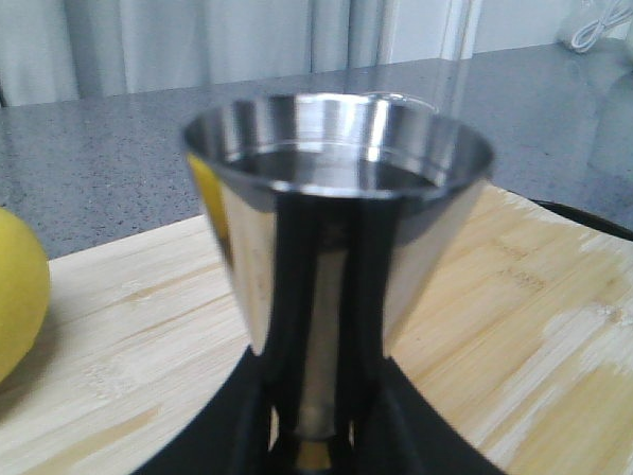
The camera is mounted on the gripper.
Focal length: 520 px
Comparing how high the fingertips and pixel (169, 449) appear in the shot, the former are higher.
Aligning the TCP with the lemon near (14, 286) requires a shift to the left.
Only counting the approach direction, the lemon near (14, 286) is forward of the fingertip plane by 5 centimeters.
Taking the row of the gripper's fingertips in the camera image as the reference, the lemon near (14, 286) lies above it.
